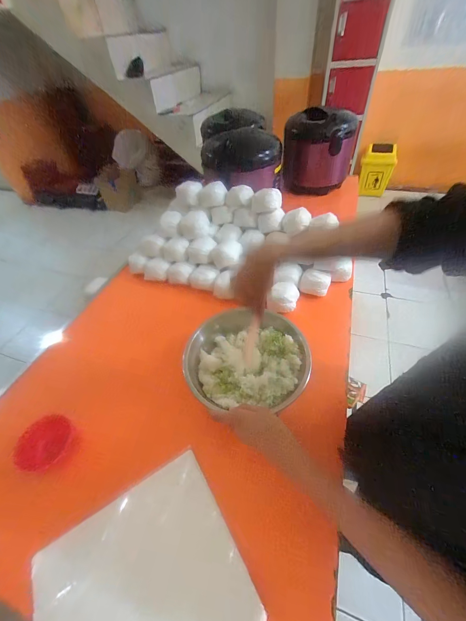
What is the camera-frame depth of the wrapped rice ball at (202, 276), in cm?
70.1
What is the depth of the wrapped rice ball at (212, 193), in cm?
72.5
